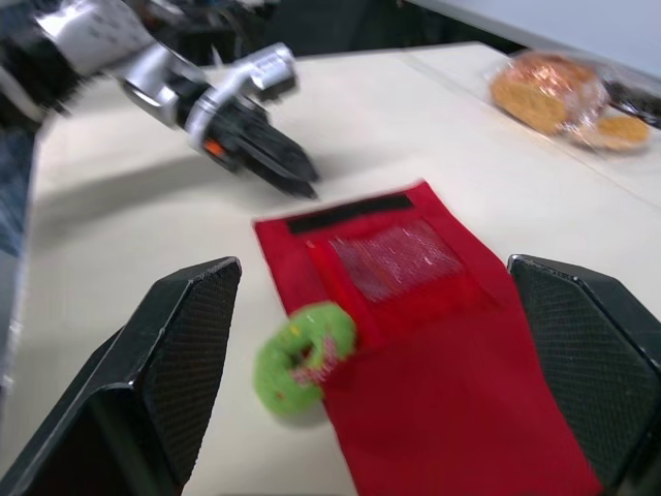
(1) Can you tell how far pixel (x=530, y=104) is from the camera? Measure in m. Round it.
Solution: 0.54 m
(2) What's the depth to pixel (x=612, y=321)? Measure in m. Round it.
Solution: 0.07 m
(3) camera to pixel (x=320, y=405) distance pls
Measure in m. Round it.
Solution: 0.25 m
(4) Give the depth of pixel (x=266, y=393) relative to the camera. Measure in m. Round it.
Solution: 0.24 m
